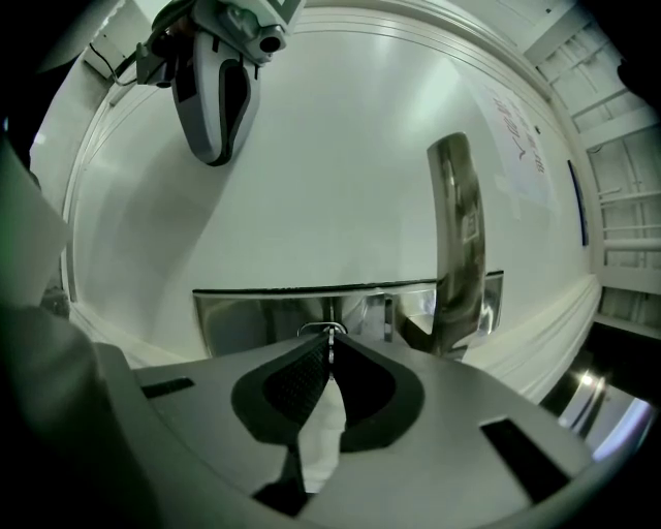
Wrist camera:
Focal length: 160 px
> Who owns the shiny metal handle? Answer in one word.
Unknown
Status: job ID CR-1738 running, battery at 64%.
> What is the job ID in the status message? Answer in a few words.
CR-1738
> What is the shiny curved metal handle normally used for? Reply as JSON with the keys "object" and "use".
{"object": "metal handle", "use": "gripping by hand to push, pull or turn something"}
> Tell me the distance between the lock plate at x=258, y=316 and point x=335, y=230.
97 millimetres
> Say which is nearer to the lens: the handle at x=459, y=239 or the lock plate at x=258, y=316.
The handle
> In the actual world, the handle at x=459, y=239 is how far from point x=316, y=283?
103 millimetres
> Under 200 millimetres from the camera, point x=309, y=267? (yes/no)
Yes
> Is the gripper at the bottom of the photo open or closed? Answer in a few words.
Closed, or nearly closed
